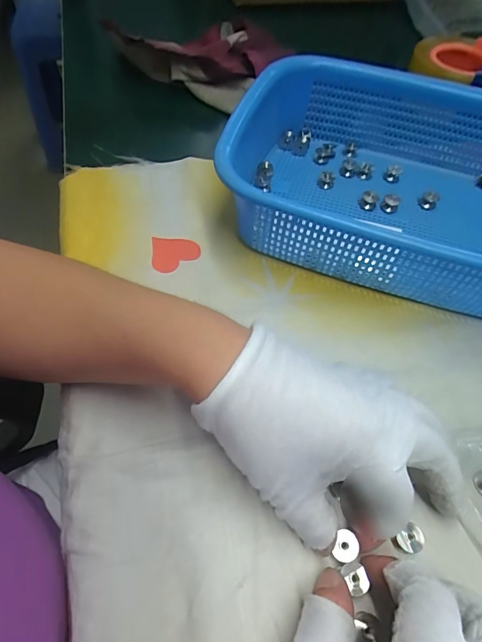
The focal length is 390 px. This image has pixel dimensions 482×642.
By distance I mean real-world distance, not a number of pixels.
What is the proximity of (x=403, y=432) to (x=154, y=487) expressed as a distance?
0.443 feet

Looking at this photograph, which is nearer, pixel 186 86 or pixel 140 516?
pixel 140 516

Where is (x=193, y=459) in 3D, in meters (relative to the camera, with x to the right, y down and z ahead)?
(-0.028, 0.080, 0.224)

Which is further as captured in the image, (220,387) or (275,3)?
(275,3)

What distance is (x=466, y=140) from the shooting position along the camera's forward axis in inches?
14.34

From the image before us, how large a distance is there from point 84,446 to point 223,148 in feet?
0.695

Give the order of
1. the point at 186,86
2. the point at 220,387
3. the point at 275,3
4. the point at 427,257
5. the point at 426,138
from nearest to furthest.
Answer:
the point at 220,387
the point at 427,257
the point at 426,138
the point at 186,86
the point at 275,3

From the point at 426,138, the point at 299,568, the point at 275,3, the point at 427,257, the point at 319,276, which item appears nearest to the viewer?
the point at 299,568

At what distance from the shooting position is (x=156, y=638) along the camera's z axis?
18.2 centimetres

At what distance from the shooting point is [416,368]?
0.267 metres

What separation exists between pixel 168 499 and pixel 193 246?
190 millimetres

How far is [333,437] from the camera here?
0.169 m

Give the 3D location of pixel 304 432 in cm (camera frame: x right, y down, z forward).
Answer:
(2.8, 4.9, 16.9)

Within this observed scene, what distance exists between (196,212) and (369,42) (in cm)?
48.8

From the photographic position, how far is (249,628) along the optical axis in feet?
0.612

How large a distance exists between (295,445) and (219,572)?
86 mm

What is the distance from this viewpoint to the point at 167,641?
182mm

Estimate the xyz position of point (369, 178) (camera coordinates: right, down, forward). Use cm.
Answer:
(12.0, -13.3, 36.2)

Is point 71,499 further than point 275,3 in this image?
No

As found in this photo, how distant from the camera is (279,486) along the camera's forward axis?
17.9cm

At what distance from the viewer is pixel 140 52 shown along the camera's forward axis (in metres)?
0.433

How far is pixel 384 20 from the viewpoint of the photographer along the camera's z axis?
0.585 m

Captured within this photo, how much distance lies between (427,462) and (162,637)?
0.497ft
